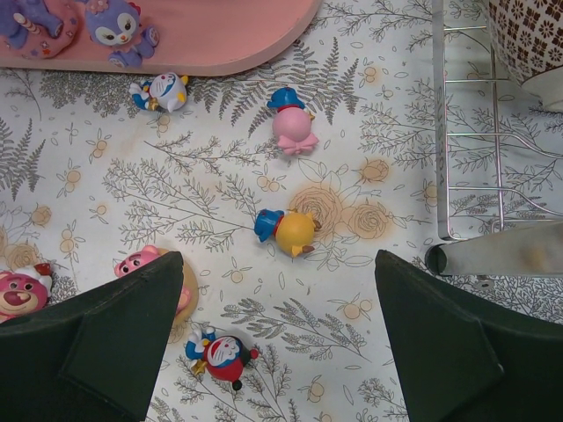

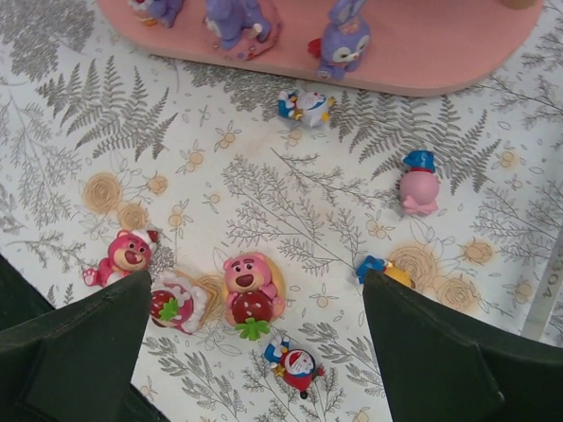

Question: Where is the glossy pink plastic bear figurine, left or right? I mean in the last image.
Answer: right

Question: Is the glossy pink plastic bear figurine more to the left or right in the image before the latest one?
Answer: left

